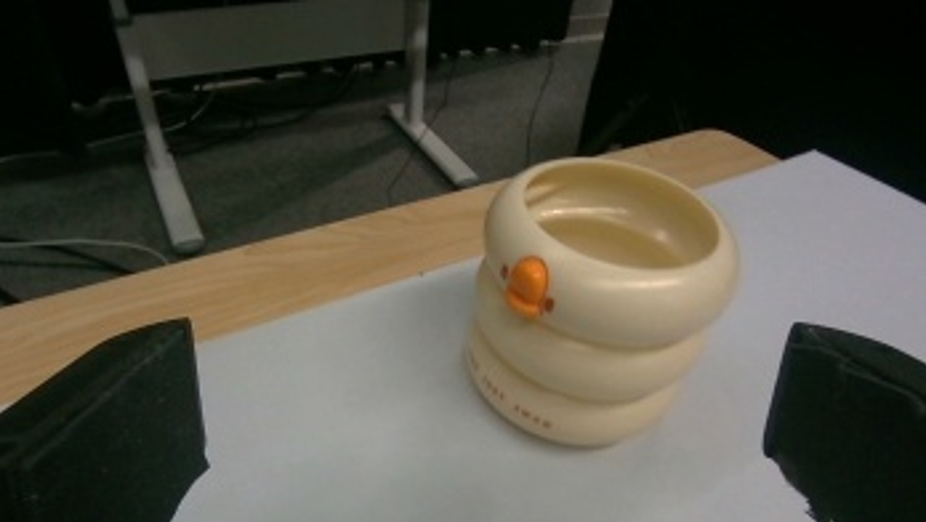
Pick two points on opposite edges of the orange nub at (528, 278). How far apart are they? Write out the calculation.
Real size ≈ 2.2 cm
Edges: (523, 314), (532, 256)
Size in pixels = √((532 - 523)² + (314 - 256)²) = 59 px
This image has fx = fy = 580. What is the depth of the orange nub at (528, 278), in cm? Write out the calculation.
Distance = focal length · real size / size in pixels = 580 · 2.2 / 59 = 21.6 cm
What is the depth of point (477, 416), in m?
0.276
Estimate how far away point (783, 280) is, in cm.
36.8
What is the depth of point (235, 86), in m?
2.009
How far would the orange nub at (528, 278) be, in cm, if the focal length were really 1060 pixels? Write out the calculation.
Distance = focal length · real size / size in pixels = 1060 · 2.2 / 59 = 39.5 cm
